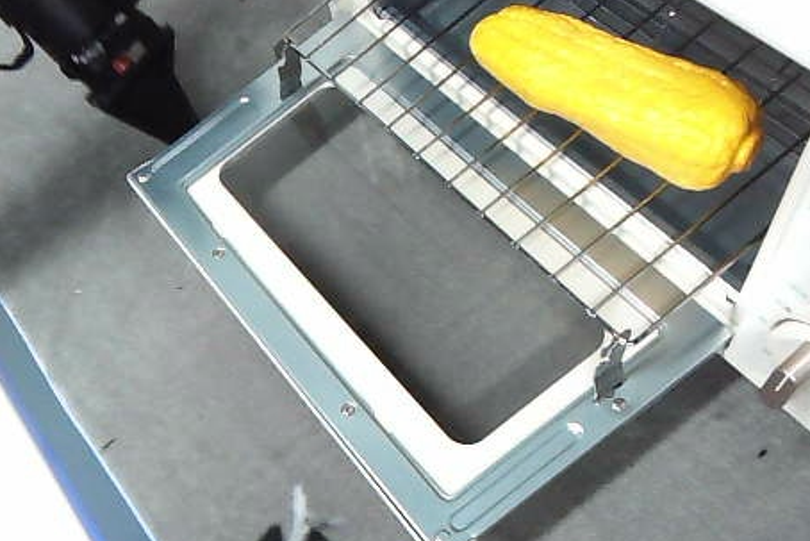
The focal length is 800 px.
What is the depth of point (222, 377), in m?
0.455
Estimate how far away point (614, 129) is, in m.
0.327
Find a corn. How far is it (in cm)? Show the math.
Location: (612, 93)
Edge pixels: (481, 22), (754, 158)
Apparent span = √((754 − 481)² + (158 − 22)²) = 305 px
Real span ≈ 13.3 cm
Depth = focal length × real span / apparent span = 800 × 13.3 / 305 = 34.9 cm
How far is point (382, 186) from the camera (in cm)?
47.4
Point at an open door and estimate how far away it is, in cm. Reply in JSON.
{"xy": [302, 302], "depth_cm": 41.5}
